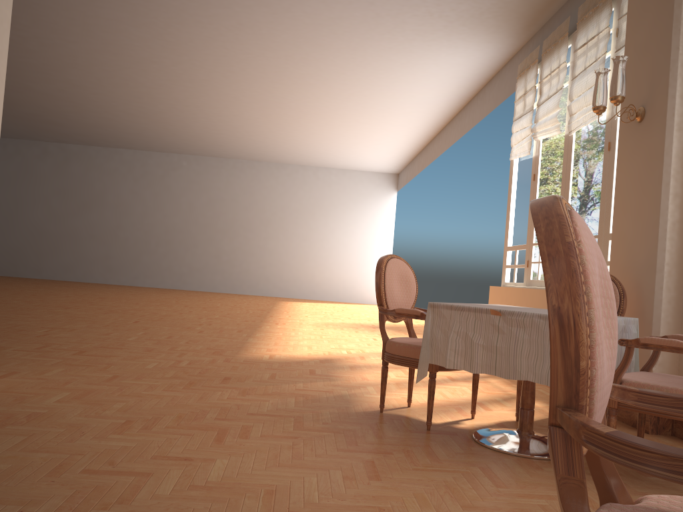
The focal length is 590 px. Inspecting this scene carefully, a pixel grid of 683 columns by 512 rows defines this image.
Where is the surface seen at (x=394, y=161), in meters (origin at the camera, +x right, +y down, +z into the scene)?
(1.44, -2.77, 16.11)

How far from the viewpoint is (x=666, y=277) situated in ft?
11.3

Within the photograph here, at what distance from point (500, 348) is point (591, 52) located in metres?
4.06

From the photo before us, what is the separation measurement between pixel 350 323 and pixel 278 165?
356 inches

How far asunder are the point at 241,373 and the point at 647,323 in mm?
2736

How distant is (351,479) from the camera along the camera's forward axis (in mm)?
2265

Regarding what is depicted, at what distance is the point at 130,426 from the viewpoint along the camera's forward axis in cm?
274

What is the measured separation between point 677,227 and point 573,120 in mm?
2651

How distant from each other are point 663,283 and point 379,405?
5.97 feet

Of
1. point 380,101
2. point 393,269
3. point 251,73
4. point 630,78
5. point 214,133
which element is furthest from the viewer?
point 214,133

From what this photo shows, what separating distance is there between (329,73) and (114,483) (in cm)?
837

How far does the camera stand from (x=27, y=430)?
2.56m

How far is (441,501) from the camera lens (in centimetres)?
211

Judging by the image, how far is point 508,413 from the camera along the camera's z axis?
146 inches

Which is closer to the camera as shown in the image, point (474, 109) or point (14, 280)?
point (474, 109)

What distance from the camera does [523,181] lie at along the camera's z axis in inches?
282

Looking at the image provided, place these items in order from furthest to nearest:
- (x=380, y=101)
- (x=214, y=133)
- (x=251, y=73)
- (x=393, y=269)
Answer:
(x=214, y=133) → (x=380, y=101) → (x=251, y=73) → (x=393, y=269)

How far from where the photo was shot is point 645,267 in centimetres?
358

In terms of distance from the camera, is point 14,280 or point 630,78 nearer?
point 630,78

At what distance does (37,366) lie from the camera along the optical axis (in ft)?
13.1

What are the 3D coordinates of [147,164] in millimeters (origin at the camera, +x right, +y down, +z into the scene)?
(-5730, -2915, 17430)

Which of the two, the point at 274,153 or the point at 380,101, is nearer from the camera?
the point at 380,101

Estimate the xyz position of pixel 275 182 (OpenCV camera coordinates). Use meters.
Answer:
(-1.98, -2.42, 17.68)
